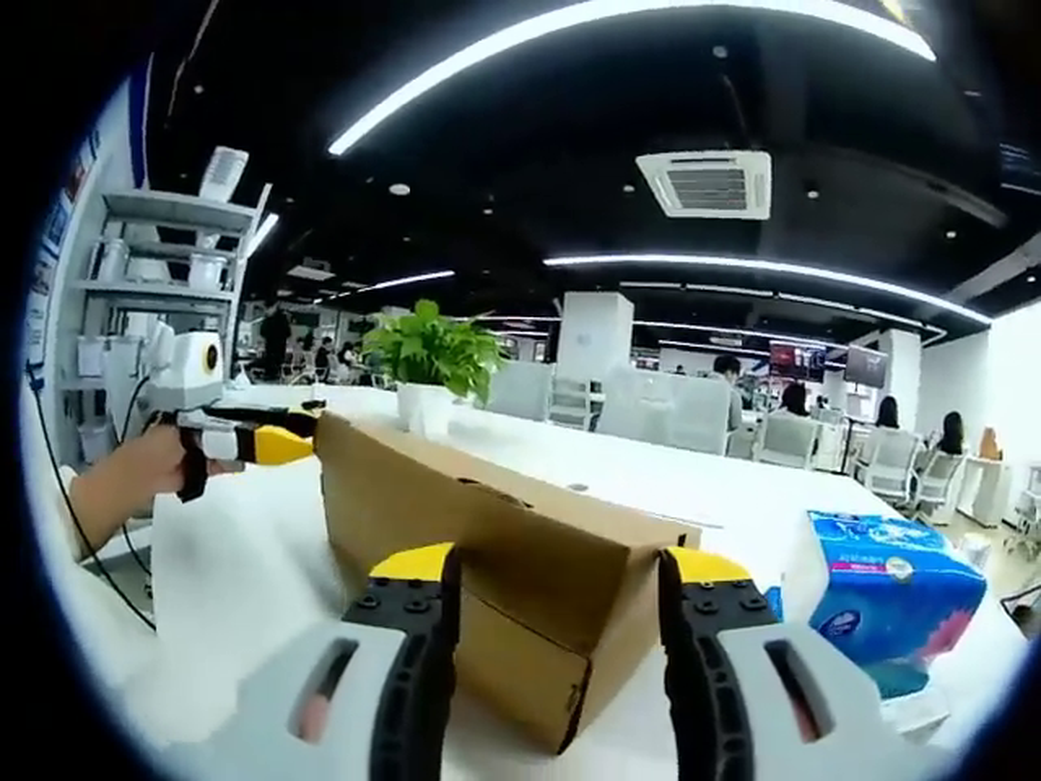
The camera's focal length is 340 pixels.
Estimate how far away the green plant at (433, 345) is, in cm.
81.9
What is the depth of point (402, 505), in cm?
15.9
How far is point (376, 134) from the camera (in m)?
1.901
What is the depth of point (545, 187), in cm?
274.7
